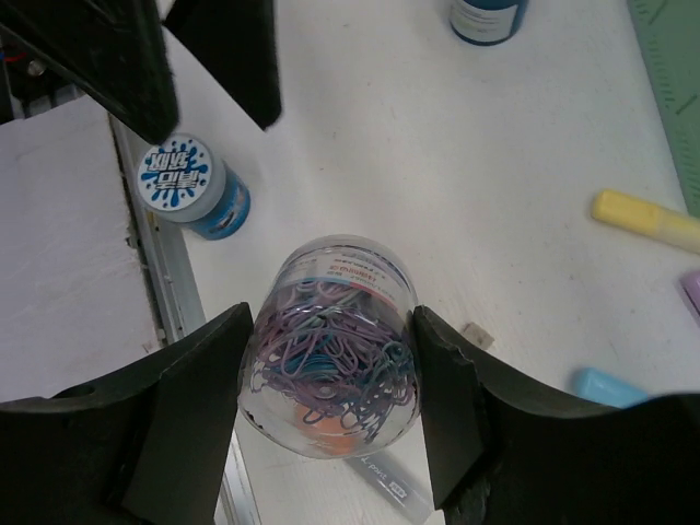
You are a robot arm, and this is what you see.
Q: Estimate how far from the lens the spot at column 193, row 372 is. (in cm) A rough figure will do.
A: roughly 9 cm
Q: Give the 3D distance separating the spot at column 617, row 362 and the spot at column 34, row 43. (in cm) A rough figure will do.
A: roughly 36 cm
Q: distance from the spot at column 189, row 324 to the spot at column 108, row 56 in cm? A rough figure will do.
A: roughly 27 cm
Q: Depth to the spot at column 189, row 324, please. (in cm) A rough figure will do.
A: roughly 36 cm
Q: Is the gap between the camera and the spot at column 108, row 56 smaller than 30 cm? (Y/N)
A: Y
Q: Which is the far one, the spot at column 617, row 362 or the spot at column 529, row 45?
A: the spot at column 529, row 45
